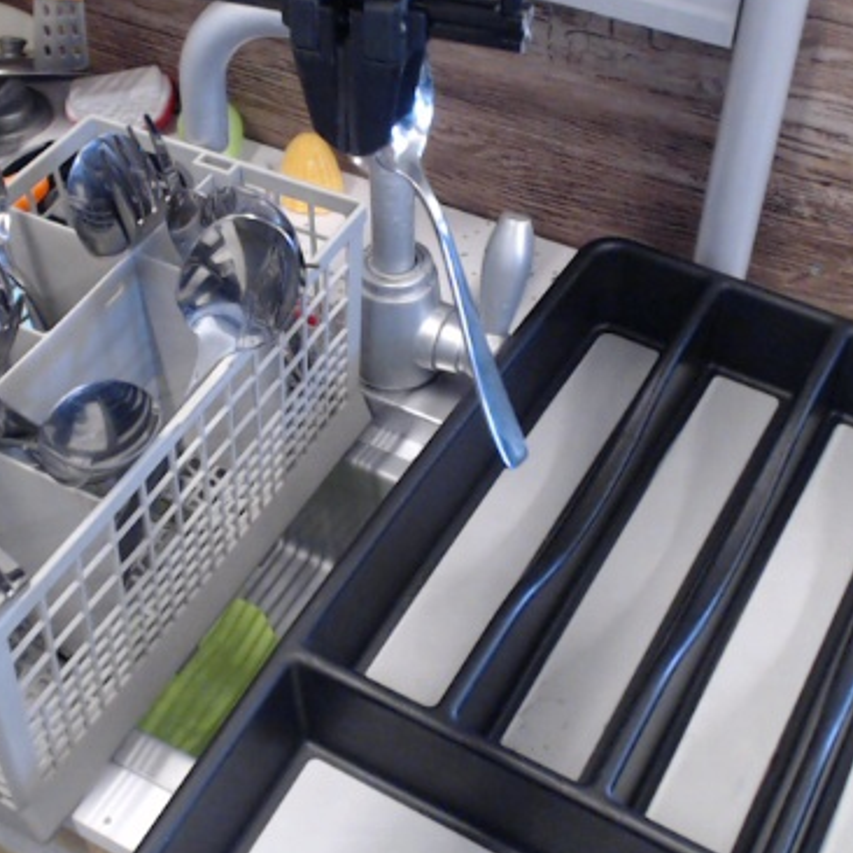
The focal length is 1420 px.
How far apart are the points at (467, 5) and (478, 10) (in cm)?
0.4
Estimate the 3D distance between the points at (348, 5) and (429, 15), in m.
0.025
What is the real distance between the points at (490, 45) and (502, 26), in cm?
0.7
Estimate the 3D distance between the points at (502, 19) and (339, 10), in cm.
5.0
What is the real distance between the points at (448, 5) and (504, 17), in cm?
1.7
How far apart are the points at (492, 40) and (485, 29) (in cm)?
0.4
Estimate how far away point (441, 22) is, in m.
0.401
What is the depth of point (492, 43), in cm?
39.9
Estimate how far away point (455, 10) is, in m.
0.397
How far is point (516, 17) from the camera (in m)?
0.393
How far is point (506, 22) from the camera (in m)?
0.394
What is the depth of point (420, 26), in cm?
40.5
